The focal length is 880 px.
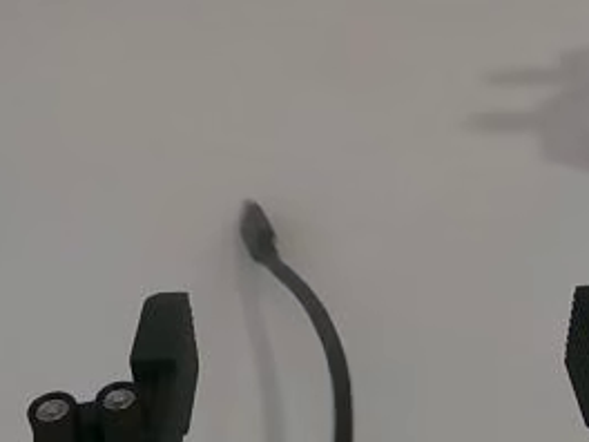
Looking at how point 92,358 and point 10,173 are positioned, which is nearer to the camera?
point 92,358

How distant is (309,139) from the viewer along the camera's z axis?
392 mm

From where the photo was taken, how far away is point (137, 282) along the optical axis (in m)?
0.339

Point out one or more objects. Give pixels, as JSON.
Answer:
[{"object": "data cable", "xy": [338, 409]}]

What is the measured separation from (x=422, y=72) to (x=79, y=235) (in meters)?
0.176

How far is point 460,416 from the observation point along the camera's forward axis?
272 millimetres

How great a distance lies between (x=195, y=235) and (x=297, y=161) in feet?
0.190

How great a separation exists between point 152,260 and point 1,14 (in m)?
0.250

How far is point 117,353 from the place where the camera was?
1.027ft

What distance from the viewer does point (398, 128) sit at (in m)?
0.387

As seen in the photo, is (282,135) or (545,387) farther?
(282,135)

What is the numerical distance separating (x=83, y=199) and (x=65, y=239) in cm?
2.6

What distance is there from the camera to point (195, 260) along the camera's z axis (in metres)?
0.344

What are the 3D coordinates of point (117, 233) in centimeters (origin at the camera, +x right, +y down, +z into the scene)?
(-7.1, 0.5, 36.2)

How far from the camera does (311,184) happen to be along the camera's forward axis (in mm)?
369

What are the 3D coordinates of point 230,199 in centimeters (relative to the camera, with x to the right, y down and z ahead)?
(-2.6, -0.9, 36.9)

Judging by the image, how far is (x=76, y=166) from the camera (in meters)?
0.401
